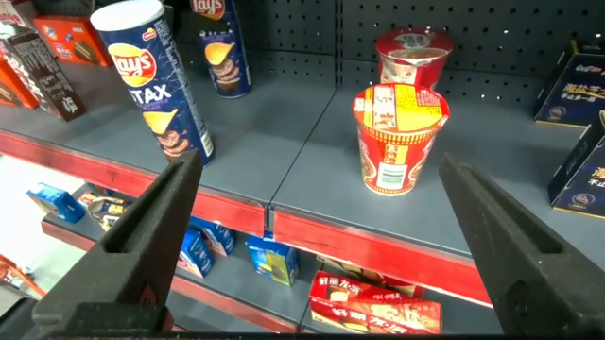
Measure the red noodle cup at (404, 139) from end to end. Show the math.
Actual size ≈ 12.2 cm
Edge pixels: (397, 84), (411, 187)
Size in the image = √((411 − 397)² + (187 − 84)²) = 104 px
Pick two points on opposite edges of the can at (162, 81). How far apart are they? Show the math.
Actual size ≈ 6.6 cm
Edge pixels: (132, 97), (183, 70)
Size in the image = √((183 − 132)² + (97 − 70)²) = 58 px
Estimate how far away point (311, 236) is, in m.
0.371
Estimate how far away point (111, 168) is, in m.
0.476
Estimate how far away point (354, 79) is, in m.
0.564
